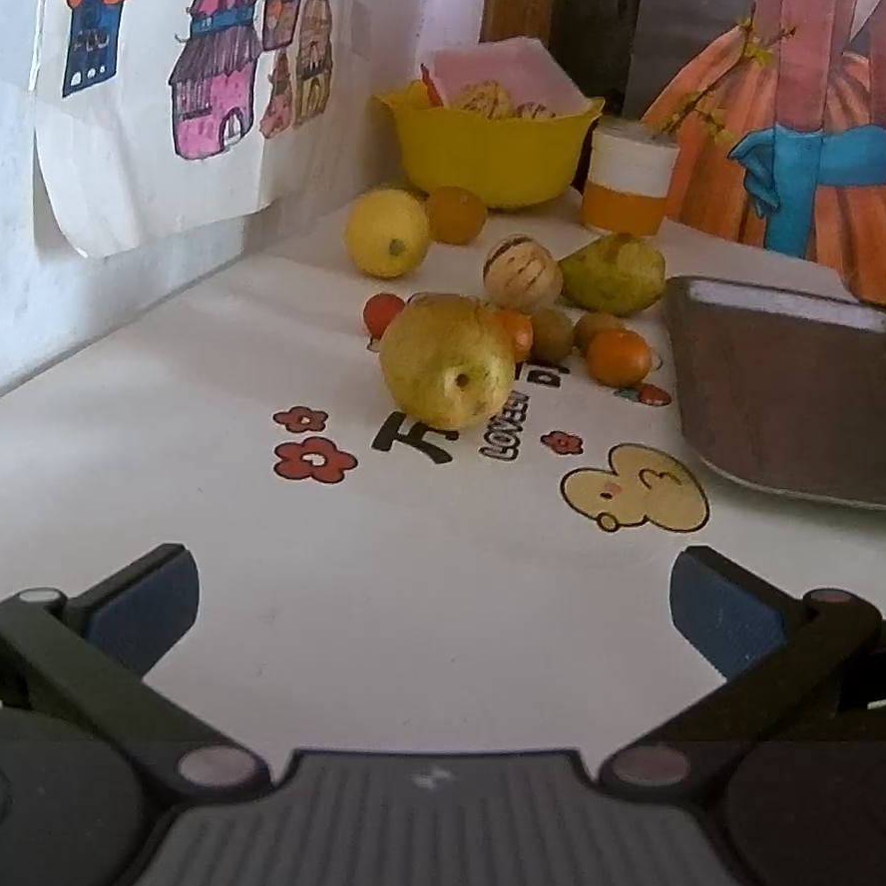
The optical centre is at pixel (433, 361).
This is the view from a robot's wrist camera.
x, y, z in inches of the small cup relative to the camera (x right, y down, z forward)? (6.9, -7.1, 24.6)
